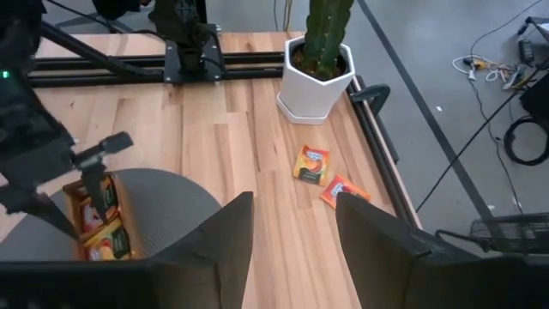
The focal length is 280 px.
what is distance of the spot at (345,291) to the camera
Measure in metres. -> 0.44m
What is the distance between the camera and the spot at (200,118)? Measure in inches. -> 23in
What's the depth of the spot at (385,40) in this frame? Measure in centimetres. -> 227cm
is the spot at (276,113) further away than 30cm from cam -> Yep
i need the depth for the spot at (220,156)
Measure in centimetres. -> 55cm
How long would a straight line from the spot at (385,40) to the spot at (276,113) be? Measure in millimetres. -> 2071mm
